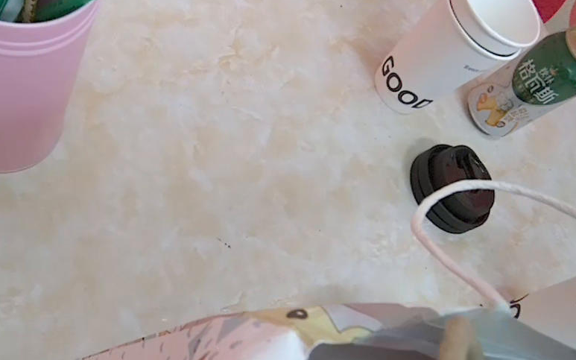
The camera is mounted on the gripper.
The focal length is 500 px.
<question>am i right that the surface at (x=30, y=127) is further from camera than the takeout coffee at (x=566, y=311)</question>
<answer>no</answer>
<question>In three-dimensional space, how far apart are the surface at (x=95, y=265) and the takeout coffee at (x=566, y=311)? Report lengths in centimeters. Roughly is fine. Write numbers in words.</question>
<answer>forty centimetres</answer>
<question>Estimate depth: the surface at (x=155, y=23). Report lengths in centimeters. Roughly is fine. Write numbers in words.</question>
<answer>forty-eight centimetres</answer>
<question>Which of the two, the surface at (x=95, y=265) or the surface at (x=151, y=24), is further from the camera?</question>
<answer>the surface at (x=151, y=24)</answer>
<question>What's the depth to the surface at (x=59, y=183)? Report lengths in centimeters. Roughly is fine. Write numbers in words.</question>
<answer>thirty-seven centimetres</answer>
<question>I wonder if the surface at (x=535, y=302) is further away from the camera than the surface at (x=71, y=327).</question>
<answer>yes</answer>
